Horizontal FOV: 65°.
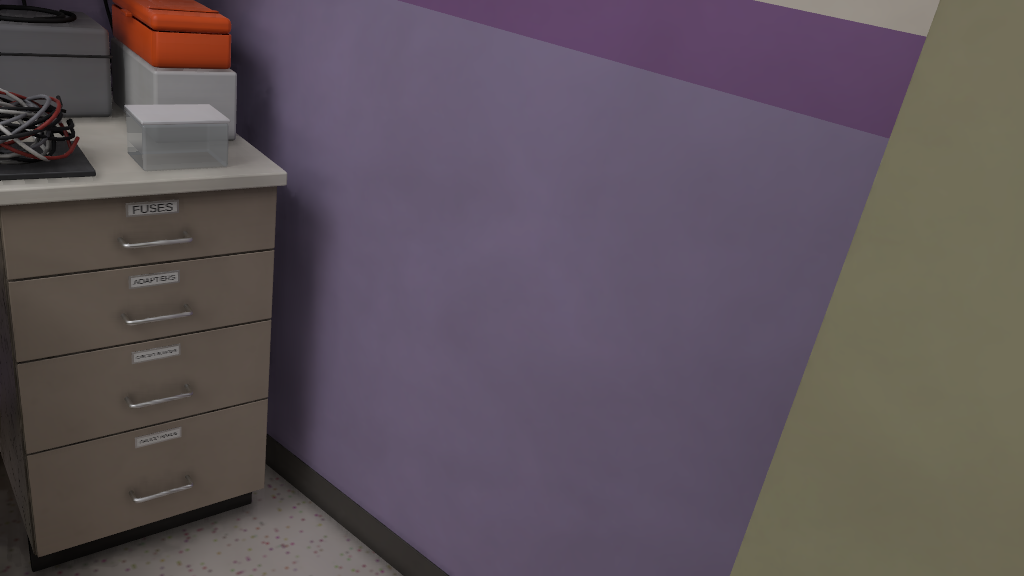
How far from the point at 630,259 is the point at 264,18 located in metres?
1.036

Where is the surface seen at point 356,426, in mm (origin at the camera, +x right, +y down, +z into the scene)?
(-375, 334, 1949)

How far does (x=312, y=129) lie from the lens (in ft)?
5.874

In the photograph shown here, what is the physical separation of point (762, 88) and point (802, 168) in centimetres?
12.7

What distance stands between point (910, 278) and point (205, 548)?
1.800 metres

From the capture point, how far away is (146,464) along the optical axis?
1.764m

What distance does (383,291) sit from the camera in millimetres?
1769

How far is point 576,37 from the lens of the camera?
1.316 m

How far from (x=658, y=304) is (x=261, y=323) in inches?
36.16

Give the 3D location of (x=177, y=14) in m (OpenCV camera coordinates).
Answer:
(-0.668, -0.546, 1.615)

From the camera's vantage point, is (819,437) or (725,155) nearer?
(819,437)

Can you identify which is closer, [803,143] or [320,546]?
[803,143]

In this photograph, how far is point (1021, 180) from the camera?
0.547 meters

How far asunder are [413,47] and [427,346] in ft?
1.999

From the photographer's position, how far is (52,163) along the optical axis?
1.444 metres

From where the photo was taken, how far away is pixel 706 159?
1.224m

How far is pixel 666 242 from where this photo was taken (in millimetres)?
1300

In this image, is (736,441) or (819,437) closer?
(819,437)

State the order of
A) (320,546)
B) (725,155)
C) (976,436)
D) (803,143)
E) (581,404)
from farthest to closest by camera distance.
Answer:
1. (320,546)
2. (581,404)
3. (725,155)
4. (803,143)
5. (976,436)

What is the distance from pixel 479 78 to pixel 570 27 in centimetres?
21.5

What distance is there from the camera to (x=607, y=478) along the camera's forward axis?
58.81 inches

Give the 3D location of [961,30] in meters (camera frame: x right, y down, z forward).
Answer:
(0.312, -0.179, 0.562)

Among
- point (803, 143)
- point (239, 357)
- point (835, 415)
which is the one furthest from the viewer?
point (239, 357)
